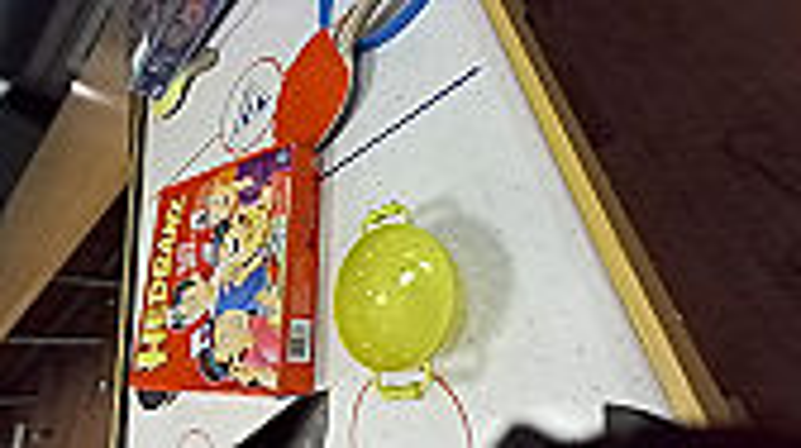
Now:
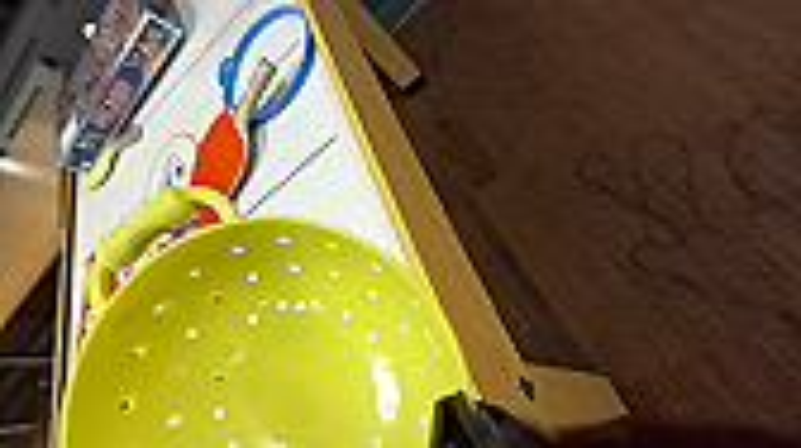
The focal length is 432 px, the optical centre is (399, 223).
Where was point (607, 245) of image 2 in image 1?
[753, 239]
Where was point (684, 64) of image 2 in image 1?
out of view
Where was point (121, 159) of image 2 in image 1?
[193, 86]
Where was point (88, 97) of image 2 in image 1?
[161, 11]
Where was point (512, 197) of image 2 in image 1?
[628, 168]
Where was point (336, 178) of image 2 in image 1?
[477, 126]
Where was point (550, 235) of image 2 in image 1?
[674, 219]
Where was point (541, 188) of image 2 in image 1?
[669, 160]
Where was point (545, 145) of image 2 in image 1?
[682, 107]
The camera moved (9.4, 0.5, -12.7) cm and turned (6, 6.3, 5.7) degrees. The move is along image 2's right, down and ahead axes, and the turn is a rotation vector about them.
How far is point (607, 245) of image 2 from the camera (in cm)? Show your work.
Match in image 1: (753, 239)
Lens distortion: small
With the camera's turn undone = (753, 239) rotated by (-6, -6.3, -5.7) degrees = (683, 251)
Parallax in x = 683 - 607 = 76 px
Pixels from centre = 683 - 399 = 284 px
Depth = (focal length * move right - pixels from centre * move ahead) / parallax = (432 * 9.4 - 284 * (-12.7)) / 76 = (4060.8 - (-3606.8)) / 76 = 7667.6 / 76 = 100.9 cm
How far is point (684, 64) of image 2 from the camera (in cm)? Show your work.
Match in image 1: out of view, so can't triangulate
Estimated depth ≈ 98.8 cm
